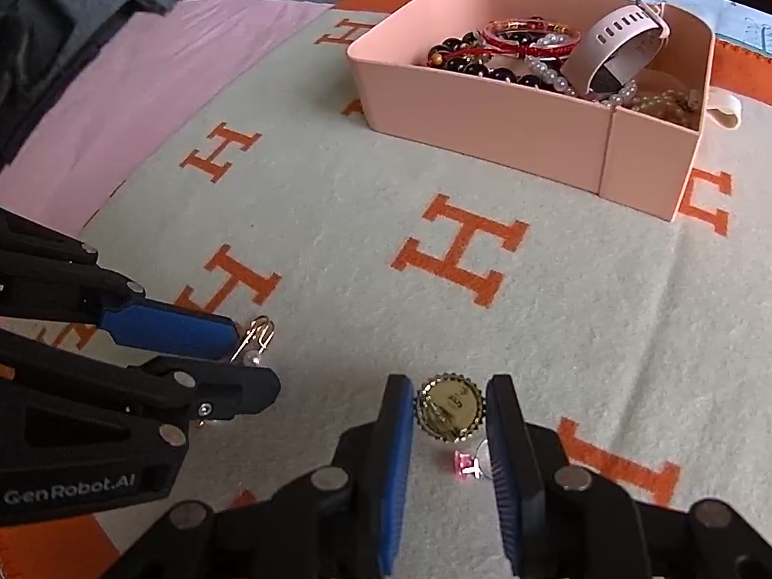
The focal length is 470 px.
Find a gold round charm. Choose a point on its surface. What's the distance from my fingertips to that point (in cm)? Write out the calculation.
Where the fingertips would meet: at (452, 395), depth ≈ 12.9 cm
Gold round charm: at (448, 400), depth ≈ 12.1 cm
Ahead = object depth - fingertip depth = 12.1 - 12.9 = -0.8 cm
Right of the fingertips ≈ -0.1 cm
Down from the fingertips ≈ -0.1 cm
Total distance = √(ahead² + right² + down²) = √((-0.8)² + (-0.1)² + (-0.1)²) = 0.8 cm
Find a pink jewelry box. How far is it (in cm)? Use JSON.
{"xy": [631, 158], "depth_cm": 17.5}
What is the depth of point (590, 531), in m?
0.061
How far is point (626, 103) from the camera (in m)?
0.228
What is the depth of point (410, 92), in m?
0.211
